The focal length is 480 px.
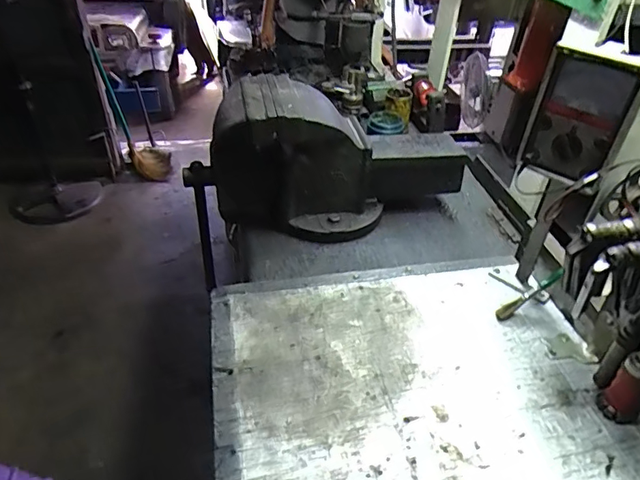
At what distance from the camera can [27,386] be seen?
1.752 metres

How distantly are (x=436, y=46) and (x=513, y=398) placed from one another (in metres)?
1.310

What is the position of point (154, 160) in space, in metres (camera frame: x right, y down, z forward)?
(-0.943, -0.453, 2.756)

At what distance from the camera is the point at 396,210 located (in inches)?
43.28

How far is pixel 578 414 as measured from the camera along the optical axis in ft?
2.181

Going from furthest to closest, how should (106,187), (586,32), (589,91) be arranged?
(106,187)
(586,32)
(589,91)

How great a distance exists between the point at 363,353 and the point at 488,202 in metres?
0.574

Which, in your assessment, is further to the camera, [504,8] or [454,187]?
[504,8]

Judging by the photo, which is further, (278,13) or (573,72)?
(278,13)

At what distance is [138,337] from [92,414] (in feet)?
0.982

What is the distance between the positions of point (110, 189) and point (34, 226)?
18.57 inches

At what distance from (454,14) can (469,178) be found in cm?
64.5

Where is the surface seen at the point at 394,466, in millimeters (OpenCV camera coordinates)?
(92, 283, 603)

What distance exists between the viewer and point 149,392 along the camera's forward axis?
1.744 meters

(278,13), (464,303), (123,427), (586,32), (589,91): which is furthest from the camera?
(278,13)

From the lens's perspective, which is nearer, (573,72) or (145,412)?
(573,72)

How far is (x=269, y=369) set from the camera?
71.1cm

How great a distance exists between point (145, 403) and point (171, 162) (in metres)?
1.440

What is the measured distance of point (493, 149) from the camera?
69.51 inches

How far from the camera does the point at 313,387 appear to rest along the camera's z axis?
690 mm

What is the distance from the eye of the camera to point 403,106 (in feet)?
4.404

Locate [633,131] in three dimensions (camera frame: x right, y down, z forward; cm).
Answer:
(73.7, -25.4, 113.7)

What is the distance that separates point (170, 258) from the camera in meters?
2.199
